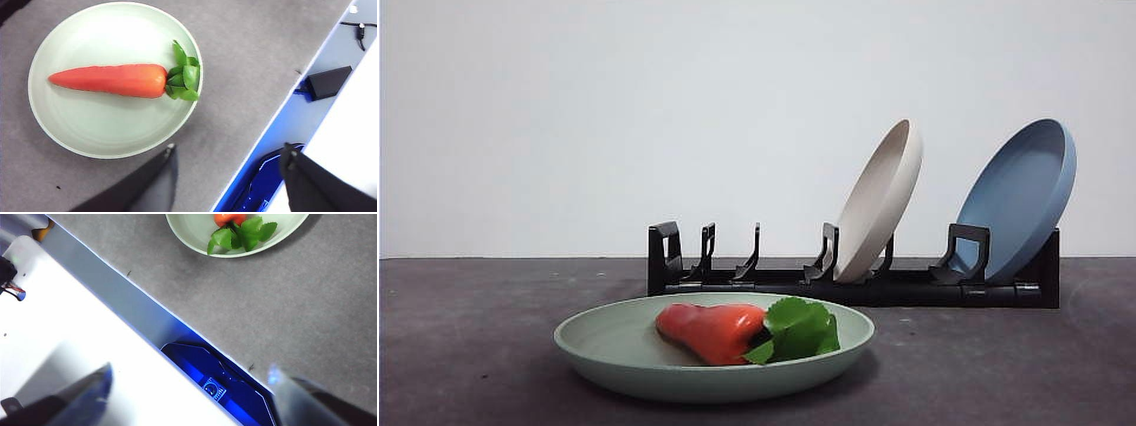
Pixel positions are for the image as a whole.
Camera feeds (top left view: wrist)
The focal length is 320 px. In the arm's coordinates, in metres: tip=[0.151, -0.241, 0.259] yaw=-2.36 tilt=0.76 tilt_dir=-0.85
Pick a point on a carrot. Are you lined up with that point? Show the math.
Carrot: pixel (111, 80)
Where the gripper would land if it went straight down: (218, 200)
Error right in the picture: about -0.126 m
Error up in the picture: about 0.128 m
Picture right, in the arm's axes = (cos(yaw), sin(yaw)) = (cos(-2.36), sin(-2.36)) = (-0.710, -0.704)
Picture up, in the arm's axes = (-sin(yaw), cos(yaw)) = (0.704, -0.710)
Move = error right * picture right + error up * picture up = -0.126 * (-0.710, -0.704) + 0.128 * (0.704, -0.710) = (0.180, -0.002) m
Goal = tip + move = (0.151, -0.241) + (0.180, -0.002) = (0.331, -0.243) m
Length of the move = sqrt(0.180^2 + (-0.002)^2) = 0.180 m
Lined up (within 0.02 m)? 0.180 >= 0.02, so no
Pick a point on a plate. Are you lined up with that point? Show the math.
Plate: pixel (105, 124)
Where the gripper would land if it went straight down: (218, 200)
Error right in the picture: about -0.135 m
Error up in the picture: about 0.084 m
Picture right, in the arm's axes = (cos(yaw), sin(yaw)) = (cos(-2.36), sin(-2.36)) = (-0.710, -0.704)
Picture up, in the arm's axes = (-sin(yaw), cos(yaw)) = (0.704, -0.710)
Move = error right * picture right + error up * picture up = -0.135 * (-0.710, -0.704) + 0.084 * (0.704, -0.710) = (0.155, 0.035) m
Goal = tip + move = (0.151, -0.241) + (0.155, 0.035) = (0.306, -0.206) m
Length of the move = sqrt(0.155^2 + 0.035^2) = 0.159 m
Lined up (within 0.02 m)? 0.159 >= 0.02, so no
